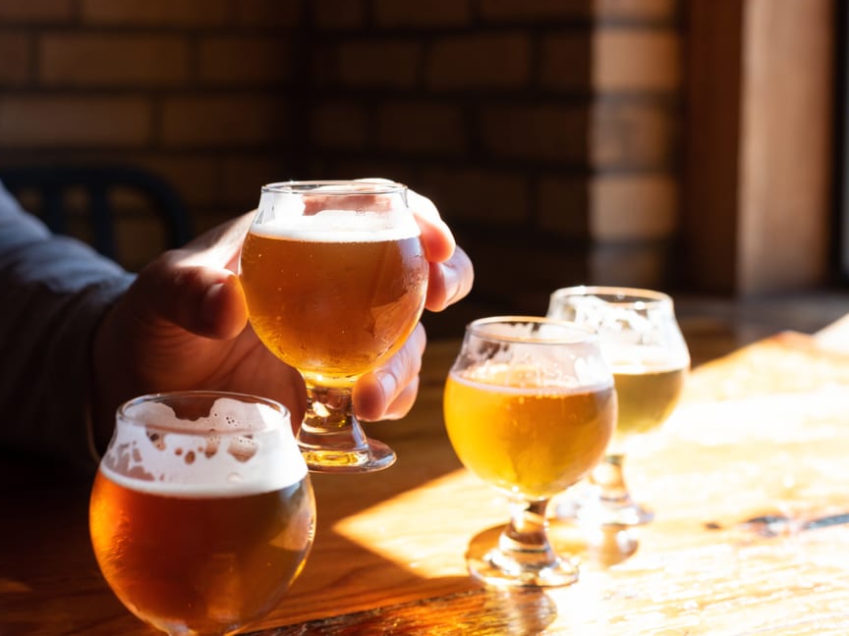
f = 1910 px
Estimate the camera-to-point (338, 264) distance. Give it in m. 0.82 meters
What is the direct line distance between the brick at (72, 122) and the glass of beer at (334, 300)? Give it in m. 1.25 meters
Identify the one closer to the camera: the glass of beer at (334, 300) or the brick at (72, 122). The glass of beer
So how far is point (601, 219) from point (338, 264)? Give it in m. 0.88 meters
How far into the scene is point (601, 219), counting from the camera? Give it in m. 1.67 meters
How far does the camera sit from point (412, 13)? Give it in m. 1.90 meters
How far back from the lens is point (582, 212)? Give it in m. 1.68 meters
